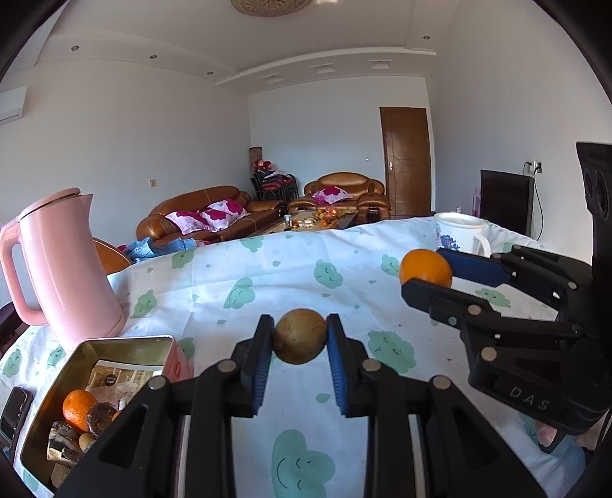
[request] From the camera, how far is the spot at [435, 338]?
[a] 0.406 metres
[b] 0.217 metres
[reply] [b] 0.217 metres
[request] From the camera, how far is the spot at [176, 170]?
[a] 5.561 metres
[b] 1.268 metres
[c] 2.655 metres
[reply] [c] 2.655 metres
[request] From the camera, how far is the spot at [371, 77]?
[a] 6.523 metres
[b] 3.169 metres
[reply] [b] 3.169 metres
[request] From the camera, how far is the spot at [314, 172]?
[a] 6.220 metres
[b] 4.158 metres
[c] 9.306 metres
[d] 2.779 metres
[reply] [b] 4.158 metres
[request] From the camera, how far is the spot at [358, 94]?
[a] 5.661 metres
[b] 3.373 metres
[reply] [b] 3.373 metres
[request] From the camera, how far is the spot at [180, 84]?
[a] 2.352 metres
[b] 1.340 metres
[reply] [a] 2.352 metres
